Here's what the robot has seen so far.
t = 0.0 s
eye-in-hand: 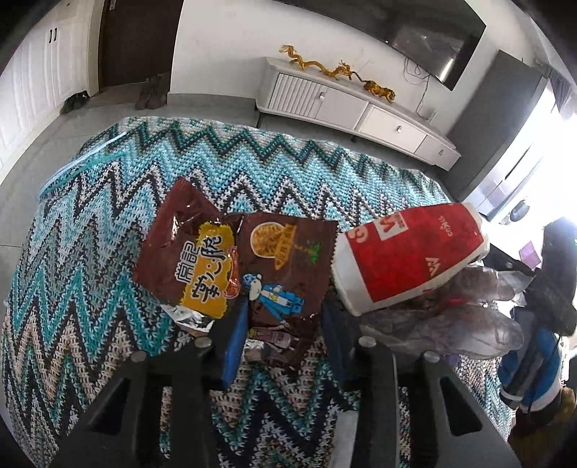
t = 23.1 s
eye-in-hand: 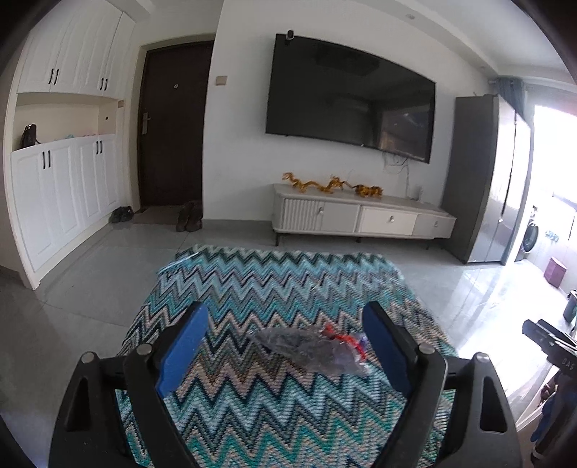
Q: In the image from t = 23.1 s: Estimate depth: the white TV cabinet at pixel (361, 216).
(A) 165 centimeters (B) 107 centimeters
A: A
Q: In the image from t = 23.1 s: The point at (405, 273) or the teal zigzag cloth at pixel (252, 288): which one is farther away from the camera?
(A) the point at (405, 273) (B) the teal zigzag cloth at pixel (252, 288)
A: A
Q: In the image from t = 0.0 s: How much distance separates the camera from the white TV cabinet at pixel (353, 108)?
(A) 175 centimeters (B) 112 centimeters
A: B
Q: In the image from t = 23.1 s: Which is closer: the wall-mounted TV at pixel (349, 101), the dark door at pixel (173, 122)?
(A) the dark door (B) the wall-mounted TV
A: B
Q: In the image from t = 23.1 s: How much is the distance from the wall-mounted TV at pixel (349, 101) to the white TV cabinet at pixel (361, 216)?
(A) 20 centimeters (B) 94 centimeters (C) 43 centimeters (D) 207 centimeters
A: B
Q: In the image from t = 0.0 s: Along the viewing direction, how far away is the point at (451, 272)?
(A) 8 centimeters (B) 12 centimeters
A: B
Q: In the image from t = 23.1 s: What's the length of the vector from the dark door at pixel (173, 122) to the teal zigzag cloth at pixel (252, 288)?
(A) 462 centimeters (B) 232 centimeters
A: B
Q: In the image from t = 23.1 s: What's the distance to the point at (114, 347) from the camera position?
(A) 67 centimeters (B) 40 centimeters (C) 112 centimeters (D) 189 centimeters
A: A
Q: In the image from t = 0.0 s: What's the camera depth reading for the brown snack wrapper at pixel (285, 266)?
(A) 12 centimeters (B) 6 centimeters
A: A
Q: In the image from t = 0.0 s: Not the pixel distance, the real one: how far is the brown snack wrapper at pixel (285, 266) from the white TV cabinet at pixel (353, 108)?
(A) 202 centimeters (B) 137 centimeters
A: B
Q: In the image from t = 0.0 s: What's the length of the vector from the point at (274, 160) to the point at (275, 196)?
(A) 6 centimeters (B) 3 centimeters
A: A
